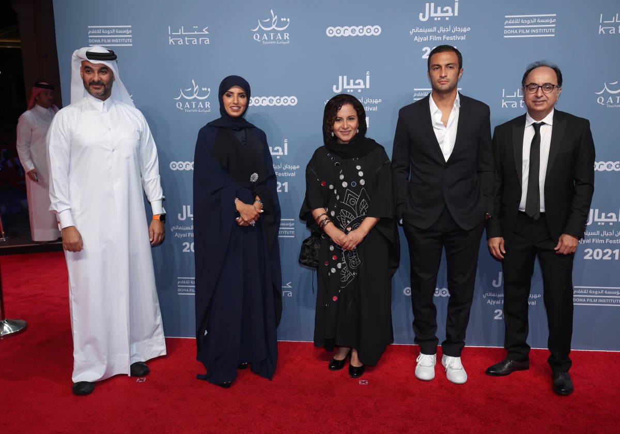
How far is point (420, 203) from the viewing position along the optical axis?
118 inches

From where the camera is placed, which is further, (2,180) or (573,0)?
(2,180)

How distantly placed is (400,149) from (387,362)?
1573 mm

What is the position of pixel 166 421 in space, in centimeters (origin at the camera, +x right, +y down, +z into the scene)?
(-85, 121, 269)

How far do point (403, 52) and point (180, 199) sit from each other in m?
2.07

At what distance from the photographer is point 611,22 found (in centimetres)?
317

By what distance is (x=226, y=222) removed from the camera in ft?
9.86

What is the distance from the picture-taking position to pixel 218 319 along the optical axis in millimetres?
3072

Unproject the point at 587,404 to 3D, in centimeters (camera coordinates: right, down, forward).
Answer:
(172, 116, 282)

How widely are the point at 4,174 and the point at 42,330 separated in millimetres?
5627

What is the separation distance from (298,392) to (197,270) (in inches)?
42.1

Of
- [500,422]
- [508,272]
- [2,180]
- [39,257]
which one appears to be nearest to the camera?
[500,422]

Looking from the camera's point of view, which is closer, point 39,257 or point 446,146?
point 446,146

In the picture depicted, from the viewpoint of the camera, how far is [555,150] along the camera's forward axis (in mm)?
2869

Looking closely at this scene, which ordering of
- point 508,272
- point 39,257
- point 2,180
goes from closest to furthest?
point 508,272, point 39,257, point 2,180

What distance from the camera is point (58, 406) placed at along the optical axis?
2.87m

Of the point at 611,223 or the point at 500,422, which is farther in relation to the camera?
the point at 611,223

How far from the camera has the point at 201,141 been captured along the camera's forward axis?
9.90 feet

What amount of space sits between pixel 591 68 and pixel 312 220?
2.26m

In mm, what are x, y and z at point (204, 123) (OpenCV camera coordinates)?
(-832, -737, 3580)

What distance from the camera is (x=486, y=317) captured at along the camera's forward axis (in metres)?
3.62

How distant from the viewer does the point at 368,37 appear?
10.9 ft

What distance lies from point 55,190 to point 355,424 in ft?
7.72
